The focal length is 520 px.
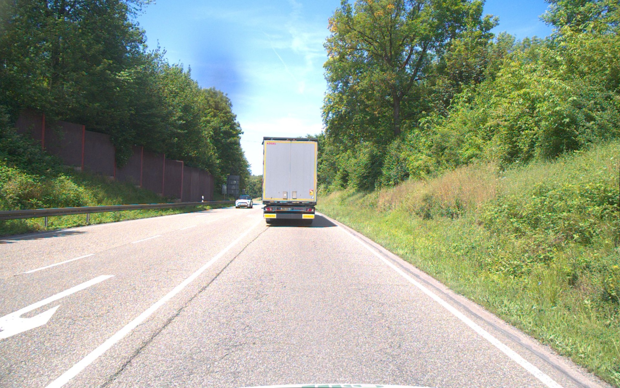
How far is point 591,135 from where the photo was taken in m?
13.0

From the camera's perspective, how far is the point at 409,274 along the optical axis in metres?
10.2

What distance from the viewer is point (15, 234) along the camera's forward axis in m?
18.5

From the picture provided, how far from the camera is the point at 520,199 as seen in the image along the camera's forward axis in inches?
485

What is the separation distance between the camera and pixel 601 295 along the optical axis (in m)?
6.90

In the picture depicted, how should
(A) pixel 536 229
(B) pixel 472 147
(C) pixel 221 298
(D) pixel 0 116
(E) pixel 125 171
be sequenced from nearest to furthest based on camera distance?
(C) pixel 221 298 → (A) pixel 536 229 → (B) pixel 472 147 → (D) pixel 0 116 → (E) pixel 125 171

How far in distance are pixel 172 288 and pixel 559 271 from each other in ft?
20.3

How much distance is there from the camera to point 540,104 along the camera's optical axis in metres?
14.8

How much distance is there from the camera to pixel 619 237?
26.5 feet

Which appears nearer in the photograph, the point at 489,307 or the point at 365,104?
the point at 489,307

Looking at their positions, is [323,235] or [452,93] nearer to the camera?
[323,235]

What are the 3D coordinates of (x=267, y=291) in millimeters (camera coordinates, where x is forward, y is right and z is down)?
(8269, -752, 1526)

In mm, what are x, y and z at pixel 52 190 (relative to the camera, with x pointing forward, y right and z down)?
(24892, -12533, 0)

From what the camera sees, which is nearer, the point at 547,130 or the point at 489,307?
the point at 489,307

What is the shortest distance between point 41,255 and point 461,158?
675 inches

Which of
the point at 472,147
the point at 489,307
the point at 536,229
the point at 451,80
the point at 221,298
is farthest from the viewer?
the point at 451,80

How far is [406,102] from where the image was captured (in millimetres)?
43048

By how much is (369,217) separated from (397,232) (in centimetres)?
1060

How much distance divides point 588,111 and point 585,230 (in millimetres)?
6099

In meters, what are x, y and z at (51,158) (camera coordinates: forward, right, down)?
(31.70, -16.06, -1.86)

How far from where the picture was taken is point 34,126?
31.2 m

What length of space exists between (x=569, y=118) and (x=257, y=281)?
30.3 ft

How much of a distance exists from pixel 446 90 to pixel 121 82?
75.0 ft
